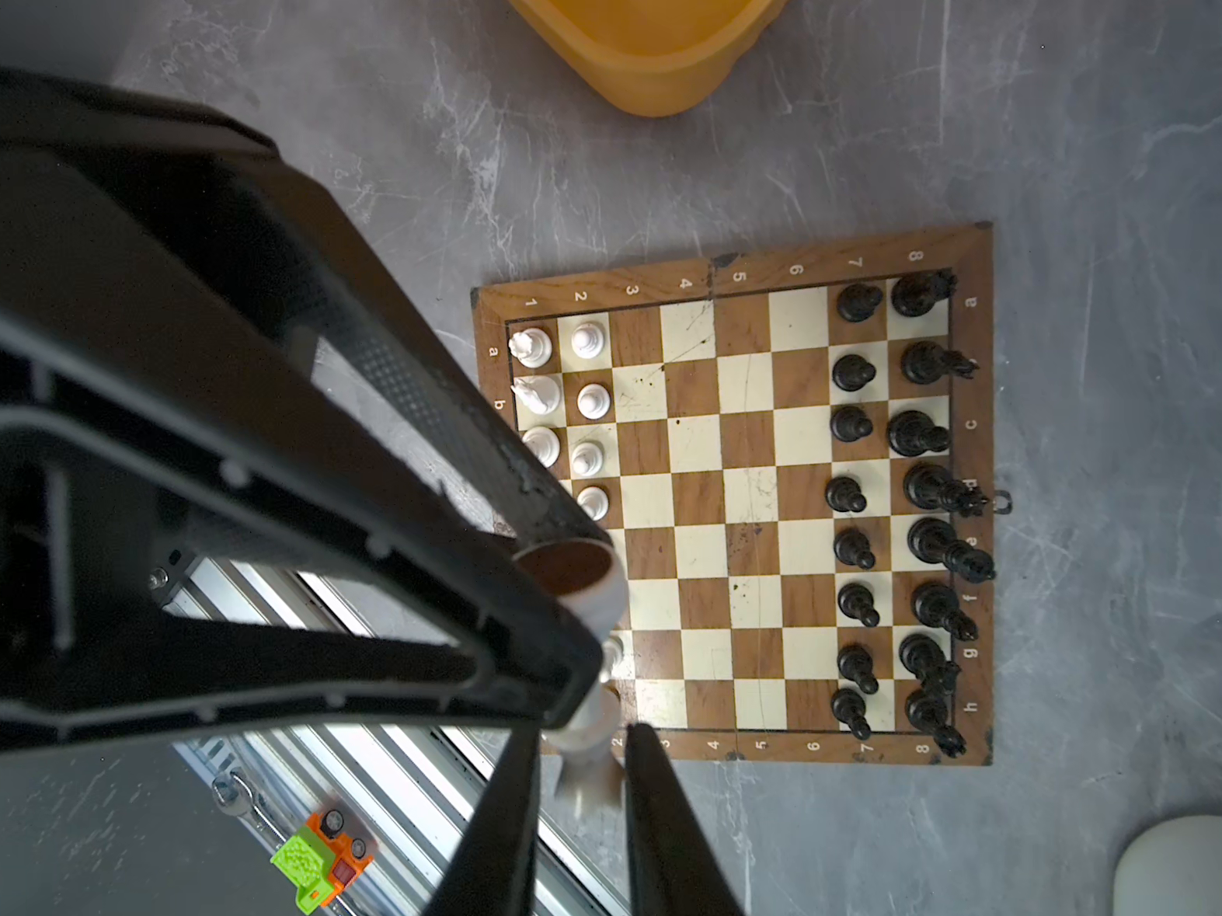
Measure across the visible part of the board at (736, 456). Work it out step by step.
Real span ≈ 23.8 cm
Edge pixels: (732, 254), (744, 758)
Apparent span = √((744 - 732)² + (758 - 254)²) = 504 px
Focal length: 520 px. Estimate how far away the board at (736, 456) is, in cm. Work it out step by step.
Distance = focal length × real span / apparent span = 520 × 23.8 / 504 = 24.6 cm
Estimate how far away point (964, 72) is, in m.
0.236
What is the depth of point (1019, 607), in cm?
25.8
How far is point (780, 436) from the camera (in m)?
0.251
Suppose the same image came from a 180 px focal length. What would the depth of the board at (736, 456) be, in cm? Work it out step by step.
Distance = focal length × real span / apparent span = 180 × 23.8 / 504 = 8.5 cm
